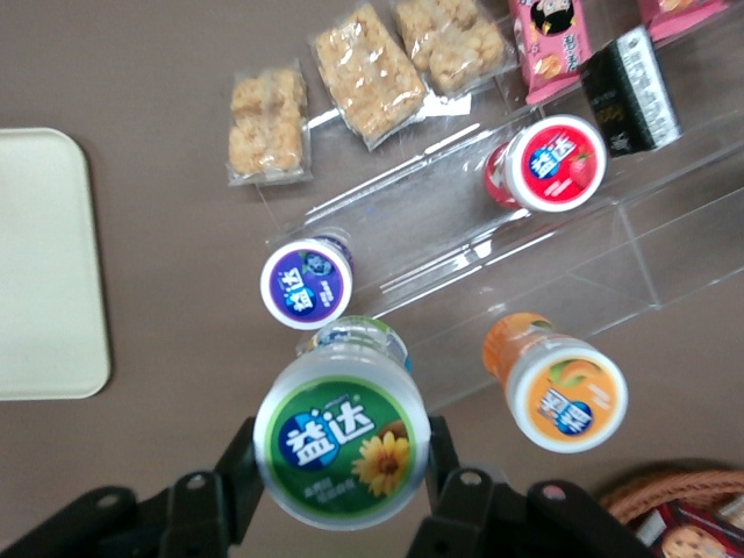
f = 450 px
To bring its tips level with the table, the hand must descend 0.29 meters.
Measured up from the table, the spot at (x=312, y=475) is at 0.31 meters.
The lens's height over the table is 0.43 meters.
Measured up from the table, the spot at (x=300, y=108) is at 0.03 meters.
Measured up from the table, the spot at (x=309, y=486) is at 0.31 meters.
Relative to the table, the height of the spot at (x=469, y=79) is 0.05 meters.
